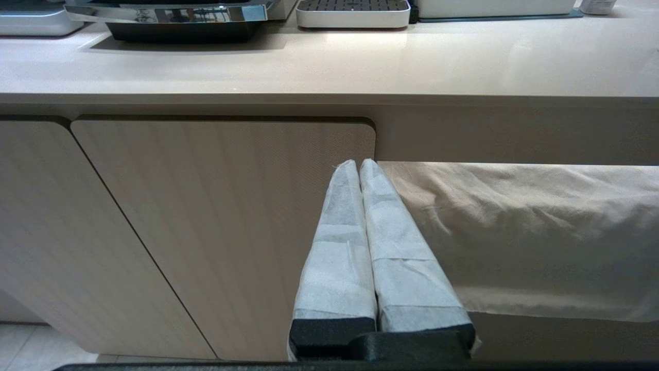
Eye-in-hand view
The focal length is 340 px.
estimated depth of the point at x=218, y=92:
15.7in
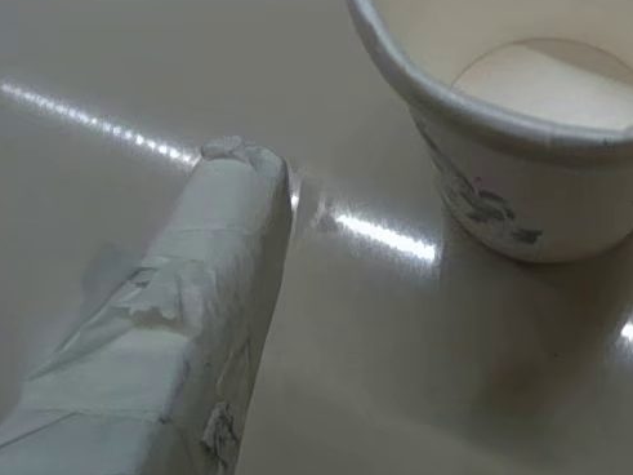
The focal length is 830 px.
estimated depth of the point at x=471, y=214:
6.4in
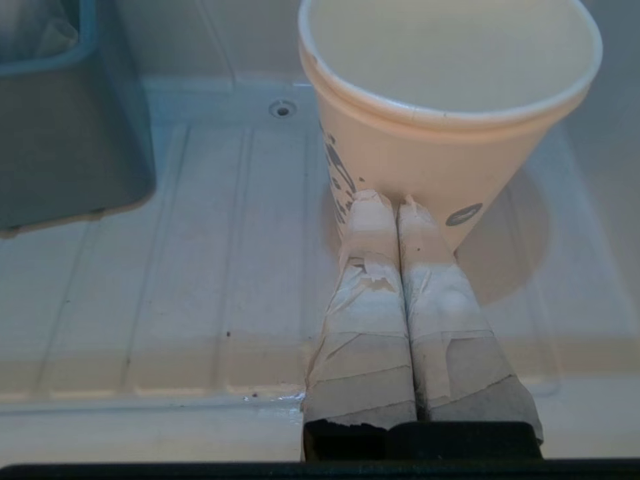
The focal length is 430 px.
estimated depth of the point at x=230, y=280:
10.2in
